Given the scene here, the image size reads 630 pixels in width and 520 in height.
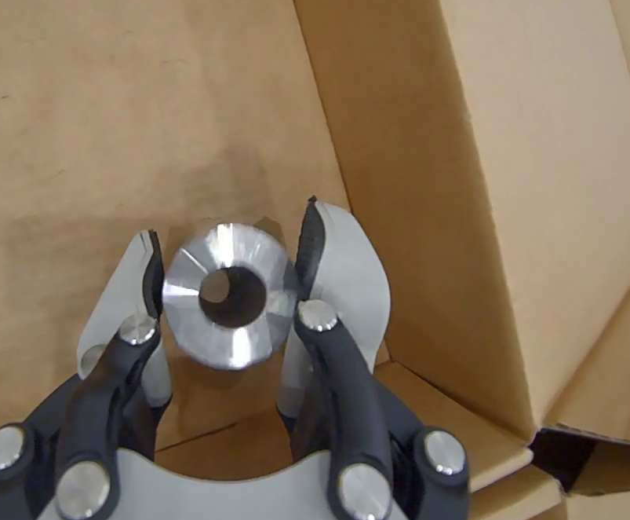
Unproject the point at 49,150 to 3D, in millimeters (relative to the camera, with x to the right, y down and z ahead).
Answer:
(-99, -41, 122)

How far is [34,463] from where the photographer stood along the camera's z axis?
2.45 inches

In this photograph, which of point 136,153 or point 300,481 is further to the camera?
point 136,153

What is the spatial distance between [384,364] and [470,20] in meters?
0.133

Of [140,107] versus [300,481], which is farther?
[140,107]

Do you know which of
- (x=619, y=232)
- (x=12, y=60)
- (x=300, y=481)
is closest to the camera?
(x=300, y=481)

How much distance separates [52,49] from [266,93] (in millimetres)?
84

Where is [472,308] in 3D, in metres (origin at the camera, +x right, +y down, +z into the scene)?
(0.047, 0.014, 0.123)

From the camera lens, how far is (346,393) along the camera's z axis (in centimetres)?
7.6

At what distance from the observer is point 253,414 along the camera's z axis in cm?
15.9

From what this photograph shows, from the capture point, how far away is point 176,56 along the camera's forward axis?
5.27 inches

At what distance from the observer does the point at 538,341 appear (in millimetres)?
119

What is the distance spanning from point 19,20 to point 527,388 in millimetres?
209

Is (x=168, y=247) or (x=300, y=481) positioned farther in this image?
(x=168, y=247)

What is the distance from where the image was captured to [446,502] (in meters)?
0.071

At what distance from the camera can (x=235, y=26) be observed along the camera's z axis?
0.140 meters

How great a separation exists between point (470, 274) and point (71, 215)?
13.9cm

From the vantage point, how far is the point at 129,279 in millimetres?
96

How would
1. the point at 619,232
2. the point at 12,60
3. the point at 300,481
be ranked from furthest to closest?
the point at 619,232 > the point at 12,60 > the point at 300,481

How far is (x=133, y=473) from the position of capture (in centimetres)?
5.8

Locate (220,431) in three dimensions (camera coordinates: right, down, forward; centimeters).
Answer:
(-3.9, 7.1, 15.4)

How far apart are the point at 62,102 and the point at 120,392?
11.4 cm

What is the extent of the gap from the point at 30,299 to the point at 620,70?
1.037 feet
